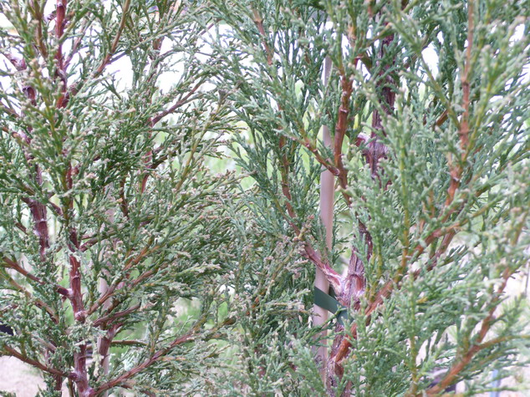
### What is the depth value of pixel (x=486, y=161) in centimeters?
47.2 cm

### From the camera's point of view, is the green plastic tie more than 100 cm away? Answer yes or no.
no

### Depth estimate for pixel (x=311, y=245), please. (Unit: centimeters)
57.0 cm

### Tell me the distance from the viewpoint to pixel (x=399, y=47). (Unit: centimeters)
50.4 cm

